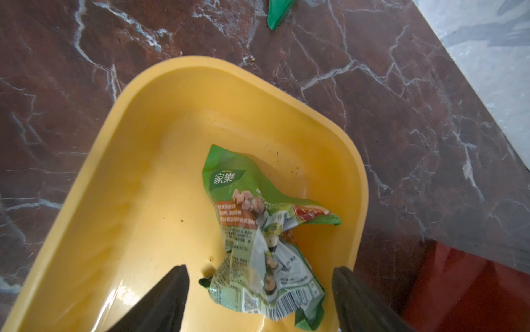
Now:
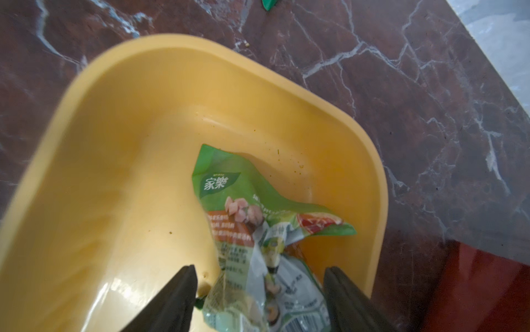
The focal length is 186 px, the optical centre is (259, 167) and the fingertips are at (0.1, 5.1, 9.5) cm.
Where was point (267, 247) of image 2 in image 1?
[267, 232]
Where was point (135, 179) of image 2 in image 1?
[153, 172]
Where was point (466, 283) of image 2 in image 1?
[440, 276]
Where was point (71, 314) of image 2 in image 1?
[96, 286]
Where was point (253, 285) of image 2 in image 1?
[255, 260]
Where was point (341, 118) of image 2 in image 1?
[331, 128]
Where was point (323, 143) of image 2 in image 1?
[316, 148]
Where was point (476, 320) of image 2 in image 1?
[446, 308]
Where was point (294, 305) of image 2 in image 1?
[289, 280]
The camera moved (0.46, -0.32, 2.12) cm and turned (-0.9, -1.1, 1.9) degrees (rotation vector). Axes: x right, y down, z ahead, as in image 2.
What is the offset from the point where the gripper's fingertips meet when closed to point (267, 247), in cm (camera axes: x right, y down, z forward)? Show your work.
Same point in image 1: (267, 232)
Lens distortion: small
Without the rotation = (267, 232) rotated by (0.9, 1.1, -1.9) degrees = (273, 228)
Parallax in y = 228 − 247 = -19 px
Pixels from centre = 228 − 167 = 61 px
Depth = (focal length × move down − pixels from centre × move ahead) / parallax = (186 × (-0.32) − 61 × 2.12) / (-19) = (-59.52 − 129.32) / (-19) = -188.84 / (-19) = 9.9 cm
Right of the camera ≈ 0.4 cm
Down from the camera ≈ 4.0 cm
Offset = (right, down, depth) − fingertips = (0.4, 4.0, 9.9) − (0.1, 5.1, 9.5) = (0.3, -1.1, 0.4) cm
Between the fingers? maybe
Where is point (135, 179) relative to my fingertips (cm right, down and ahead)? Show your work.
Same point in image 1: (153, 172)
Lens distortion: small
Without the rotation = (153, 172) rotated by (0.9, 1.1, -1.9) degrees = (158, 172)
Parallax in x = 158 − 135 = 23 px
Pixels from centre = 158 − 259 = -101 px
Depth = (focal length × move right − pixels from centre × move ahead) / parallax = (186 × 0.46 − (-101) × 2.12) / 23 = (85.56 − (-214.12)) / 23 = 299.68 / 23 = 13.0 cm
Right of the camera = (x − centre x) × depth / focal length = (135 − 259) × 13.0 / 186 = -8.7 cm
Down from the camera = (y − centre y) × depth / focal length = (179 − 167) × 13.0 / 186 = 0.8 cm
Offset = (right, down, depth) − fingertips = (-8.7, 0.8, 13.0) − (0.1, 5.1, 9.5) = (-8.8, -4.3, 3.5) cm
Between the fingers? no
